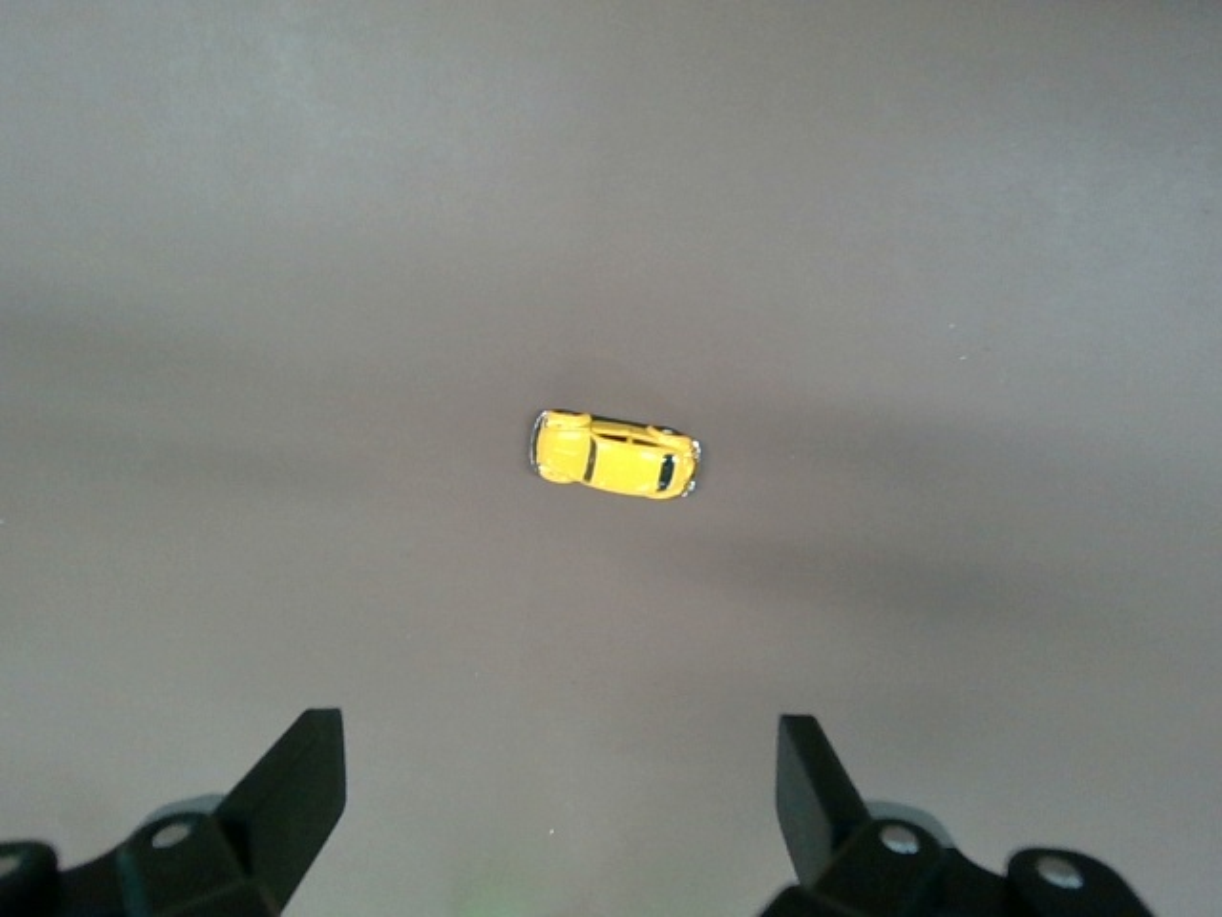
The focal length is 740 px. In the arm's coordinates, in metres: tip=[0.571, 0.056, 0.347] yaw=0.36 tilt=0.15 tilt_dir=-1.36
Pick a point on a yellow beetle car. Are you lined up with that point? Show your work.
Yellow beetle car: pixel (617, 457)
Where the gripper would land: (605, 418)
Offset right in the image ≈ 0.008 m
Offset up in the image ≈ -0.020 m
Image right, in the arm's axes = (cos(yaw), sin(yaw)) = (cos(0.36), sin(0.36)) = (0.936, 0.352)
Image up, in the arm's axes = (-sin(yaw), cos(yaw)) = (-0.352, 0.936)
Move = offset right * image right + offset up * image up = 0.008 * (0.936, 0.352) + (-0.020) * (-0.352, 0.936) = (0.015, -0.016) m
Goal = tip + move = (0.571, 0.056) + (0.015, -0.016) = (0.586, 0.040) m
Distance to move = sqrt(0.015^2 + (-0.016)^2) = 0.022 m
Lined up (within 0.02 m)? 0.022 >= 0.02, so no
